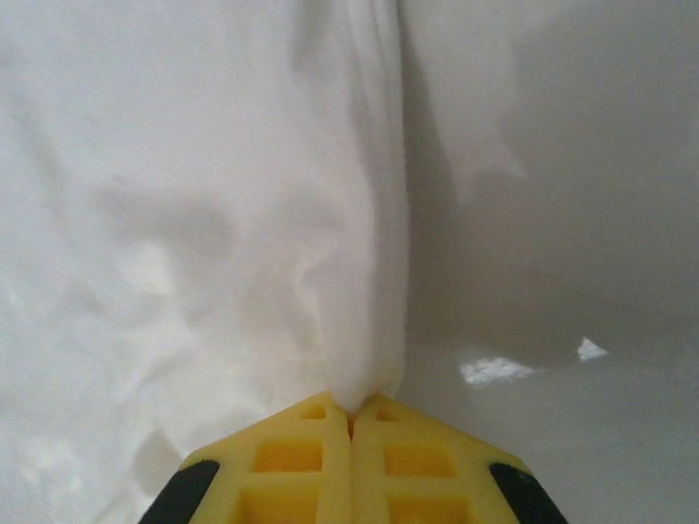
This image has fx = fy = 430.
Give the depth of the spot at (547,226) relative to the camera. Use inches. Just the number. 3.3
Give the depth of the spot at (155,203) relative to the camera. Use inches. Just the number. 5.1
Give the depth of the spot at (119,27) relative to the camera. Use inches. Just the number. 4.4
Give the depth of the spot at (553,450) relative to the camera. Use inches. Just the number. 3.9
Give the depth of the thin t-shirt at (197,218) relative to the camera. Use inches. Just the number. 4.8
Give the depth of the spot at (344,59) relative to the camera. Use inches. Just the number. 3.4
